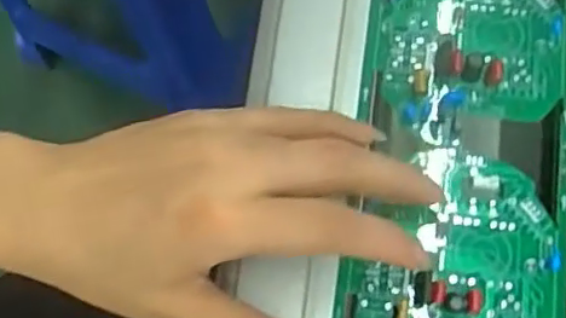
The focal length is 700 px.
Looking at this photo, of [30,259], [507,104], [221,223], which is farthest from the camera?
[507,104]

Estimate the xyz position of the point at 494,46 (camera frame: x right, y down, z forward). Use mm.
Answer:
(97, -52, 317)

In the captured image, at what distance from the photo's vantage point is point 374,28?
0.32m

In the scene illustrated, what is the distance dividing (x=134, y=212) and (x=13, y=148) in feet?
0.22

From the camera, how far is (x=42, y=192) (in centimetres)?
26.1

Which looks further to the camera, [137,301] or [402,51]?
[402,51]

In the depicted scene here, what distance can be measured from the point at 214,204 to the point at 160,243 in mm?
25

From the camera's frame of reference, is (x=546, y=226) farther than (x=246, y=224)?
Yes

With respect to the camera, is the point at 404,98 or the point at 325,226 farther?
the point at 404,98

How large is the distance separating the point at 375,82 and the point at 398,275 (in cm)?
8.8

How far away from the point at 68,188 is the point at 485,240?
0.553 feet

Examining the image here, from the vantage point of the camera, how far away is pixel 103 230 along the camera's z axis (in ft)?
0.82

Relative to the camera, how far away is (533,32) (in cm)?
31.8

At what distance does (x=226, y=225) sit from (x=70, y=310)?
31.9cm

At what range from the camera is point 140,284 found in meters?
0.26

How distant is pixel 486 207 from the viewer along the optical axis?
29.3cm

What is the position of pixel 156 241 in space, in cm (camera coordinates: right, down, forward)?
(-4.4, 2.9, 24.5)

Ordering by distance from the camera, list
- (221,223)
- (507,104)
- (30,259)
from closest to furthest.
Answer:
(221,223)
(30,259)
(507,104)

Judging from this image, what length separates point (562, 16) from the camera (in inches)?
12.44

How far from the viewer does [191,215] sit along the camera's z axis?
0.24 metres

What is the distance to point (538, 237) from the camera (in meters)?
0.29

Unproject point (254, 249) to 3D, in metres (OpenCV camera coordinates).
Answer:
(-0.010, 0.032, 0.244)
